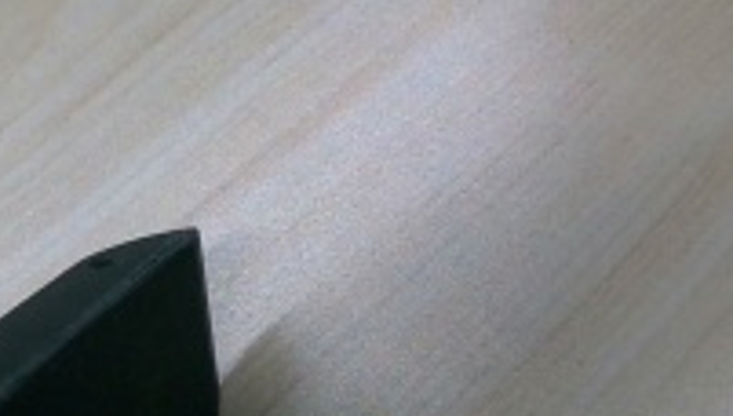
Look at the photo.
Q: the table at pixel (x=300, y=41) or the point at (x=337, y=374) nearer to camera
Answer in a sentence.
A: It looks like the point at (x=337, y=374) is nearer.
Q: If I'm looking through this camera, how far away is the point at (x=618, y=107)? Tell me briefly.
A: Depth: 11.3 centimeters.
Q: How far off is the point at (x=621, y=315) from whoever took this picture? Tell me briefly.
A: 10.0 centimeters from the camera.
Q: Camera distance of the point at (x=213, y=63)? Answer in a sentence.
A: Its depth is about 12.9 centimeters.
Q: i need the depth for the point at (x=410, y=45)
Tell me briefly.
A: 12.4 centimeters.
